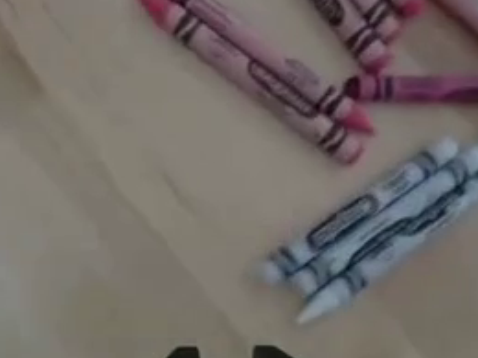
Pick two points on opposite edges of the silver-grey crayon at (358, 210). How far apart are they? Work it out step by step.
Real size ≈ 8.4 cm
Opposite edges: (262, 277), (456, 143)
Size in pixels = √((456 - 262)² + (277 - 143)²) = 236 px
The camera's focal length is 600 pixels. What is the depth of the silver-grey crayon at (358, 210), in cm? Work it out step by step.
Distance = focal length · real size / size in pixels = 600 · 8.4 / 236 = 21.4 cm
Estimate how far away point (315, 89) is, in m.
0.201
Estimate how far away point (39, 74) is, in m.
0.194
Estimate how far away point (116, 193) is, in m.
0.195
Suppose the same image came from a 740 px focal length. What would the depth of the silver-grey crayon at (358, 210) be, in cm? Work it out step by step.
Distance = focal length · real size / size in pixels = 740 · 8.4 / 236 = 26.3 cm
